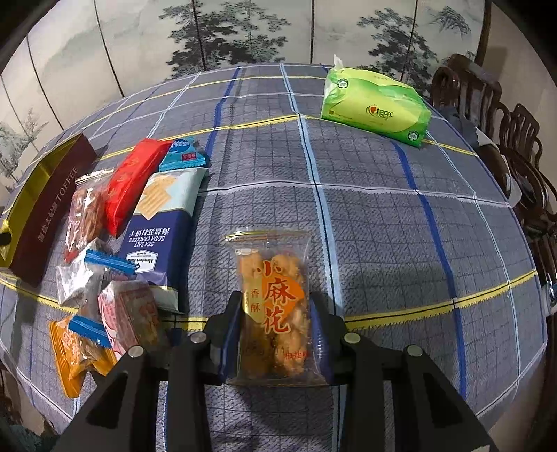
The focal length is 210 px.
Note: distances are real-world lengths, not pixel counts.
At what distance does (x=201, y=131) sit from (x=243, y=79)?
210mm

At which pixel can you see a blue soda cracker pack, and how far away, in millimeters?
(160, 226), 140 millimeters

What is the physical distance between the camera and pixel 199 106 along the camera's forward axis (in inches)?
10.63

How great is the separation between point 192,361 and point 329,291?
3.68 inches

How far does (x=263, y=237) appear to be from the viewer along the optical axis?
13.9 centimetres

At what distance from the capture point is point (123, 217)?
0.522 ft

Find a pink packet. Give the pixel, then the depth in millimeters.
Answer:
[129,313], 89 millimeters

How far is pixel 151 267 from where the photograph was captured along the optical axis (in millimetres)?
123

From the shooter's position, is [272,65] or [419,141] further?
[272,65]

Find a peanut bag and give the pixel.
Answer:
(85, 212)

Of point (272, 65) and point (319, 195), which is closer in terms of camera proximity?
point (319, 195)

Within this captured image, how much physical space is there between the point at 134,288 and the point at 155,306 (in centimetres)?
1.9

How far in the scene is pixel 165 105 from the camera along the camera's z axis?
29.5 cm

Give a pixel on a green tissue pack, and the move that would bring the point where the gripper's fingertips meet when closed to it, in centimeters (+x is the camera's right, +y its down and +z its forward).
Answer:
[376,104], offset (11.4, -19.0, 5.6)

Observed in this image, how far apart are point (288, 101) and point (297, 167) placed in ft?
0.52

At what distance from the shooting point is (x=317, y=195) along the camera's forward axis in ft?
0.55

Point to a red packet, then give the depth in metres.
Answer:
(134, 181), 0.162 metres

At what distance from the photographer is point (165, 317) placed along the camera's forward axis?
12.4 centimetres

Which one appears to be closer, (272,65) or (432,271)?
(432,271)

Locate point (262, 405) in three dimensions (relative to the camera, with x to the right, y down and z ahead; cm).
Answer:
(-0.7, 9.4, 9.5)

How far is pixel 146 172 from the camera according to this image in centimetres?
16.8

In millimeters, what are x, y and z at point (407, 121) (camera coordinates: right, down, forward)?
(153, -138, 183)

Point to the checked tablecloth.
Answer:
(383, 216)
